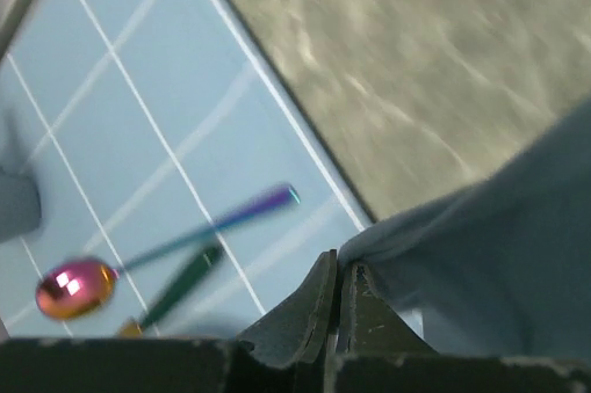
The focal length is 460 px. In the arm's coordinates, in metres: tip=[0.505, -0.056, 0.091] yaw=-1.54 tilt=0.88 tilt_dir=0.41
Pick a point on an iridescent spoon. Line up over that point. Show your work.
Iridescent spoon: at (80, 284)
Where the gripper would land: (415, 238)
Offset right in the image ≈ -0.219 m
Offset up in the image ≈ -0.043 m
Image right, in the arm's axes = (cos(yaw), sin(yaw)) = (cos(-1.54), sin(-1.54)) = (0.031, -1.000)
Image up, in the arm's axes = (-sin(yaw), cos(yaw)) = (1.000, 0.031)
Move = offset right × image right + offset up × image up = -0.219 × (0.031, -1.000) + (-0.043) × (1.000, 0.031) = (-0.050, 0.218) m
Target = tip + move = (0.505, -0.056) + (-0.050, 0.218) = (0.455, 0.162) m
Length of the move = √((-0.050)² + 0.218²) = 0.224 m
Lined up to begin with (within 0.02 m)? 0.224 ≥ 0.02, so no
